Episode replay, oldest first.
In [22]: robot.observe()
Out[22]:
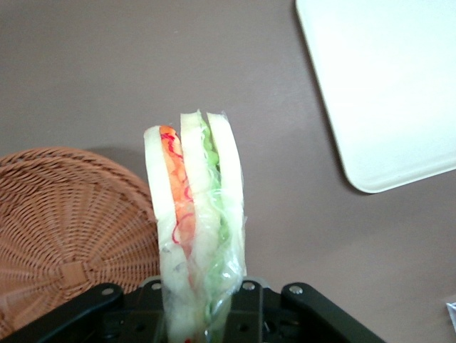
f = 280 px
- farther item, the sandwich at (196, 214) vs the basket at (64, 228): The basket.
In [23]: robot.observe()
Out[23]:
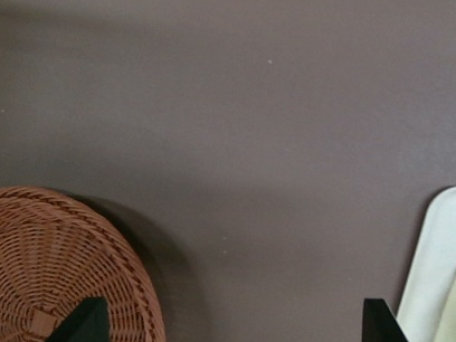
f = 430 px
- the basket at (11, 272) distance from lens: 48.2 cm.
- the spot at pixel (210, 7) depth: 44.1 cm.
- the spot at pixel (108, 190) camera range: 47.3 cm.
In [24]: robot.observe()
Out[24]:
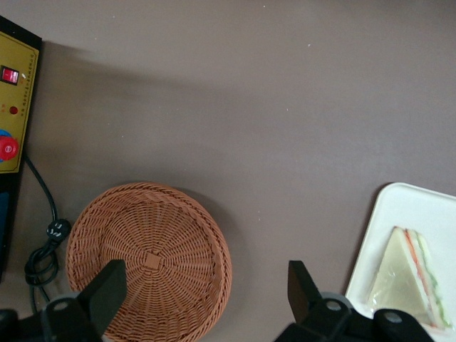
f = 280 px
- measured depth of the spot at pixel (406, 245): 44.0 cm.
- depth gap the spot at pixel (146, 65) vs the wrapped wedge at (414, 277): 8.1 cm.
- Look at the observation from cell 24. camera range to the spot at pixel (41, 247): 54.2 cm.
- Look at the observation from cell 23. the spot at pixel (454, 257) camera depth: 38.8 cm.
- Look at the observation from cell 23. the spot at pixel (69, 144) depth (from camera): 48.3 cm.
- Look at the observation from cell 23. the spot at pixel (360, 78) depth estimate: 40.7 cm.
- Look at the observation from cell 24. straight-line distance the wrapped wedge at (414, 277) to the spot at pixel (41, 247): 66.3 cm.
